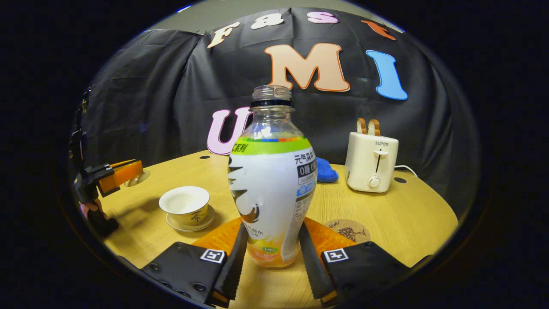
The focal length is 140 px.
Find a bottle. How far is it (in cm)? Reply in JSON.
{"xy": [273, 171], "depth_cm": 7.4}
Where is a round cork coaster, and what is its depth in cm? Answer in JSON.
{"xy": [349, 228], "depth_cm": 19.3}
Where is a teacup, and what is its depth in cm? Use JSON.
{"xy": [183, 202], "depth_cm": 20.1}
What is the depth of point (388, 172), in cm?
27.8
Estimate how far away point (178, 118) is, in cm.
107.4
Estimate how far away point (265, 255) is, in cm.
10.1
